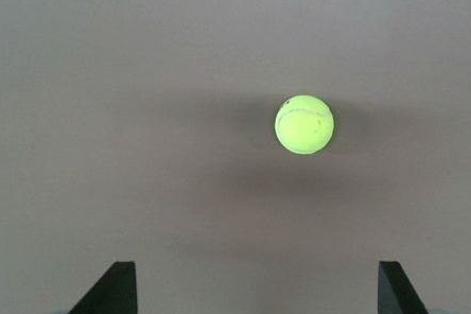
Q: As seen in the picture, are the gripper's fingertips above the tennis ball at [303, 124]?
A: Nope.
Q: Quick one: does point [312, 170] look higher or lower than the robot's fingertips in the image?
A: In the image, point [312, 170] appears higher than the robot's fingertips.
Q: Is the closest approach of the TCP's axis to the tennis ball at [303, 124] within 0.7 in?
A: Nope
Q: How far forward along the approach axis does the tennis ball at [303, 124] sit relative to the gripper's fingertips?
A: About 29.2 cm, forward only.
